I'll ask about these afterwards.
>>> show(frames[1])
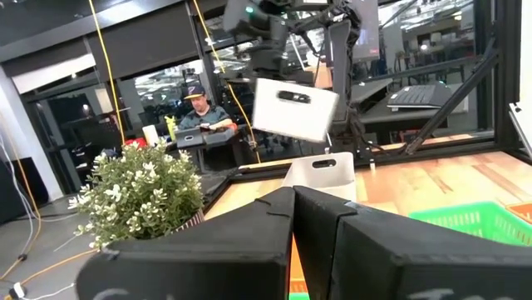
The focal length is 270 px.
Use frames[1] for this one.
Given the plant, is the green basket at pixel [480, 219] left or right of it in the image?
Right

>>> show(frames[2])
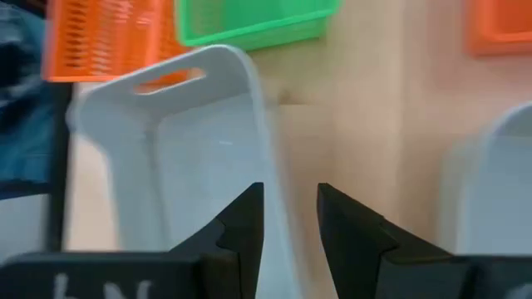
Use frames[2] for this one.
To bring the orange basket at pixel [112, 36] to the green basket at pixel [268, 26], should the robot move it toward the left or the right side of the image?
Right

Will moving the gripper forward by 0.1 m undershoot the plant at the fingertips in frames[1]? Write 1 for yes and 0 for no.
1

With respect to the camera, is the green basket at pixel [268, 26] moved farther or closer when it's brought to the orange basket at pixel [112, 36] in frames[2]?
Farther

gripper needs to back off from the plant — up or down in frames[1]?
Up

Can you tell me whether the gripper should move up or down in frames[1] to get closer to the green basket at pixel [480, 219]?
Down

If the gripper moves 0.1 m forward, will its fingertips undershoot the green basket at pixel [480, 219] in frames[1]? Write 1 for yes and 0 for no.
1

